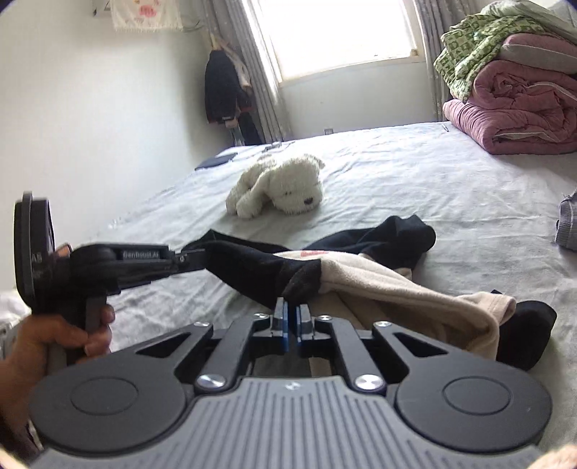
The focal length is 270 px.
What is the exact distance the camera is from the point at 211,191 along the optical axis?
1.011 m

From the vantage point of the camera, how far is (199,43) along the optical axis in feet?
7.068

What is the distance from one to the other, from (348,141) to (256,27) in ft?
6.510

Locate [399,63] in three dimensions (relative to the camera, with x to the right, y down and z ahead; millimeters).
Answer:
(969, -1554, 1850)

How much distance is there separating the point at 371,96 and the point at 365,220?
7.108 feet

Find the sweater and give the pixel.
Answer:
(379, 278)

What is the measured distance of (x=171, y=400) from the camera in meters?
0.047

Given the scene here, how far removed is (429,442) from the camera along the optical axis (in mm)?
35

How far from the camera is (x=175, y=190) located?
1264 mm

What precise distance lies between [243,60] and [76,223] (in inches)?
82.52

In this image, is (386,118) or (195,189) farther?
(386,118)

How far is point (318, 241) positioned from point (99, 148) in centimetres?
184.1

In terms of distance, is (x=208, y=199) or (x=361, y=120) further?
(x=361, y=120)

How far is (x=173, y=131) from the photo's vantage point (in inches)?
81.35

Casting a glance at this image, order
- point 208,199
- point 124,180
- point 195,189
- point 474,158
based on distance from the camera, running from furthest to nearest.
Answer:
point 124,180, point 195,189, point 208,199, point 474,158

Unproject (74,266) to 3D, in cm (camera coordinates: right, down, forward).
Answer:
(-15.3, 1.9, 14.5)

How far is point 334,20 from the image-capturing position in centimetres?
191.5

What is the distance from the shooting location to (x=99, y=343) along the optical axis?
0.529 feet
